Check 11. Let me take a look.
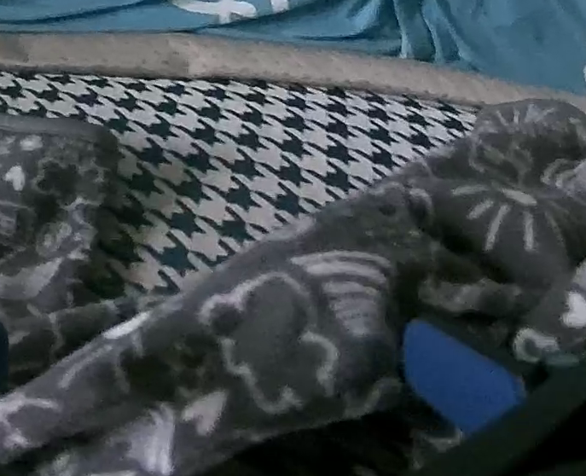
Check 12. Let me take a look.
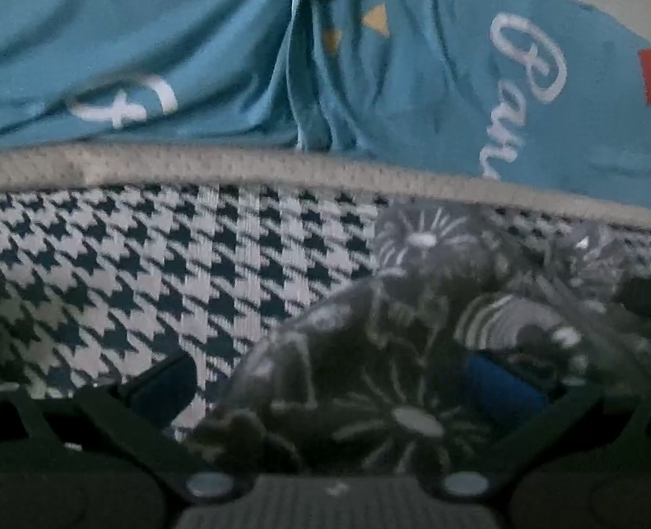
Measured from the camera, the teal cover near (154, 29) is 21.5 centimeters away.
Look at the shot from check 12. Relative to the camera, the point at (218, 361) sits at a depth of 18.3 centimeters.
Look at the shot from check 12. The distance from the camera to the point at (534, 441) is 6.9 centimeters.
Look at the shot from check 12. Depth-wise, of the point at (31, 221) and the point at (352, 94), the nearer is the point at (31, 221).
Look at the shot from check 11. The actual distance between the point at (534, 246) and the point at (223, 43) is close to 25.6 centimeters.
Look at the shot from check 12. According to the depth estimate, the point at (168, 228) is 22.5 centimeters from the camera.
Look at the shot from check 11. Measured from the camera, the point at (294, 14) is 39.3 centimeters away.
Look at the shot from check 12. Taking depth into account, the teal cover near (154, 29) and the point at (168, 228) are 12.1 centimeters apart.
